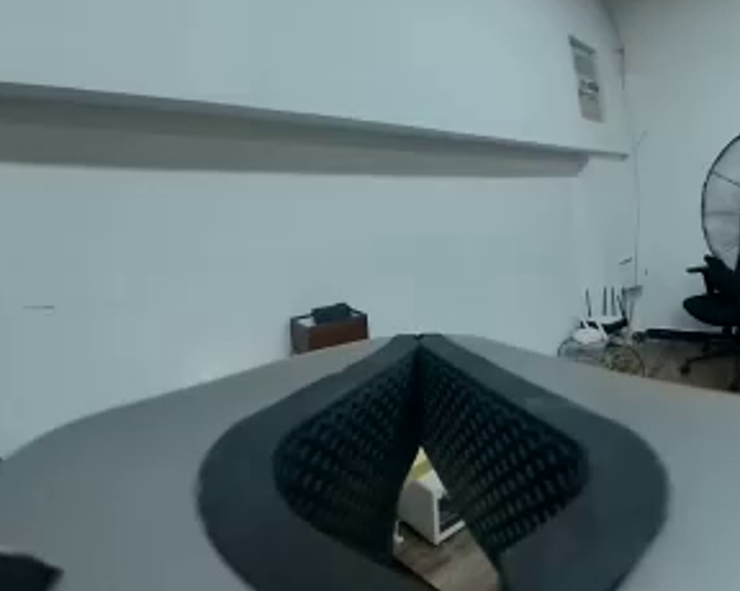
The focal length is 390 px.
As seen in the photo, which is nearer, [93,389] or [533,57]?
[93,389]

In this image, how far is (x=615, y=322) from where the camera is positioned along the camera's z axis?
207.5 cm

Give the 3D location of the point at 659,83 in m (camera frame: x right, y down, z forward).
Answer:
(2.091, -1.367, 2.022)

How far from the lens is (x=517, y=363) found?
3.96 inches

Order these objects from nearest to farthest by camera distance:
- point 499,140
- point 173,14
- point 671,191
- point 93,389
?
point 173,14
point 93,389
point 499,140
point 671,191

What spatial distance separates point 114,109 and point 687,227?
3.190 metres

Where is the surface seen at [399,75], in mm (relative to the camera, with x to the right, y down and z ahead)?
(85, -687, 1086)

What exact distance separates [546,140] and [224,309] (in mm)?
1558

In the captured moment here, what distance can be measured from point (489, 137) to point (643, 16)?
2.102m

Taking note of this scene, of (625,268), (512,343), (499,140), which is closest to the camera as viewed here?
(499,140)

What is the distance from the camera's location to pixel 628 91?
222.1 cm

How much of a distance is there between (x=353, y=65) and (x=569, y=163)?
5.414 feet

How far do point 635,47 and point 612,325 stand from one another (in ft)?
6.712

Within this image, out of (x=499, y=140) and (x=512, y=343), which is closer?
(x=499, y=140)

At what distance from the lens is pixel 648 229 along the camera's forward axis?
8.003ft

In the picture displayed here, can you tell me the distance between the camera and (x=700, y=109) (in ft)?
6.137

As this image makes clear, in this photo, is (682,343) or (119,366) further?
(682,343)

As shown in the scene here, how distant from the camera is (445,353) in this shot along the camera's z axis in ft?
0.356

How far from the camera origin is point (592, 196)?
2.207 meters

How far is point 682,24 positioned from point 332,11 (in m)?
2.652

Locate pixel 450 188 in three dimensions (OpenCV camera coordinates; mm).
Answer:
(324, -416, 1495)

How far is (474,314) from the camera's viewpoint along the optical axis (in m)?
1.700

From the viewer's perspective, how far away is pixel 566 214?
6.838 ft
